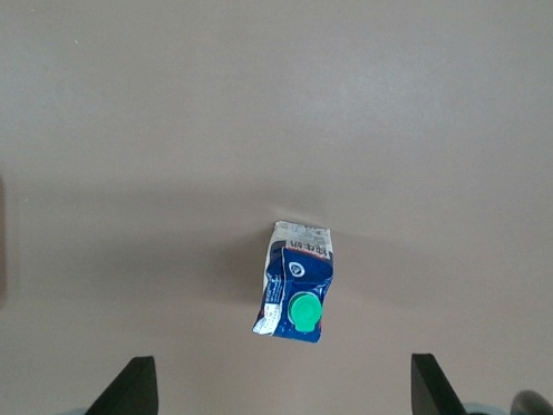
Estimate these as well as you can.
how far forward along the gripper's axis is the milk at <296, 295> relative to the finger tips Approx. 243 millimeters
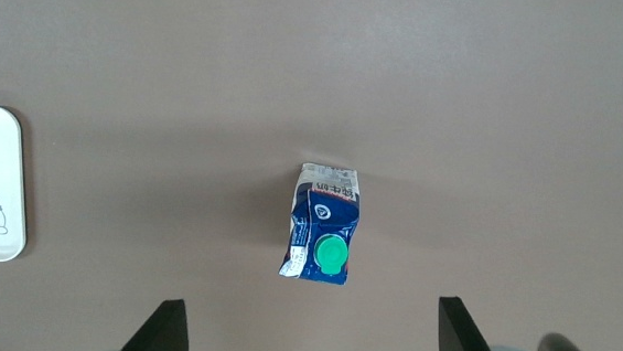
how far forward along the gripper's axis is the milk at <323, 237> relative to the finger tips Approx. 244 millimeters
